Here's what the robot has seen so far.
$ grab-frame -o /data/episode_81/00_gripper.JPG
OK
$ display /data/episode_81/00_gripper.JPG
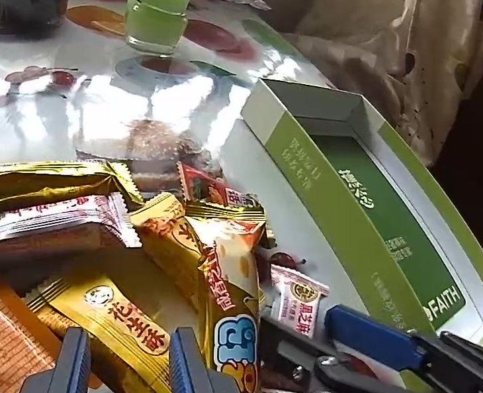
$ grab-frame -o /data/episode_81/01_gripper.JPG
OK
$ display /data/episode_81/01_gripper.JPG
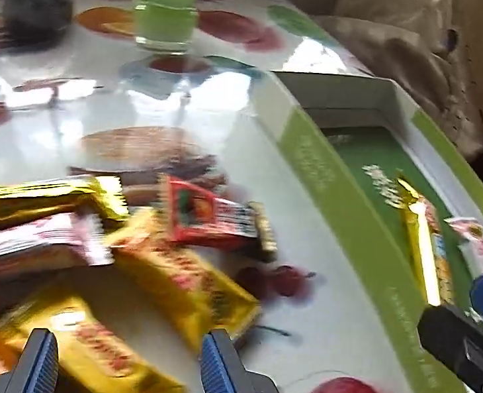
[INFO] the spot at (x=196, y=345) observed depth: 0.164 m.
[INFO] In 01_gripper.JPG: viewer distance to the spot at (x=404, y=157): 0.331 m.
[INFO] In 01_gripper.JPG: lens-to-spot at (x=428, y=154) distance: 0.330 m.
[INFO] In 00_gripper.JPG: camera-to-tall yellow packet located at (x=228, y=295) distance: 0.153 m.
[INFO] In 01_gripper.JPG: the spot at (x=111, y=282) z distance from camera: 0.175 m.
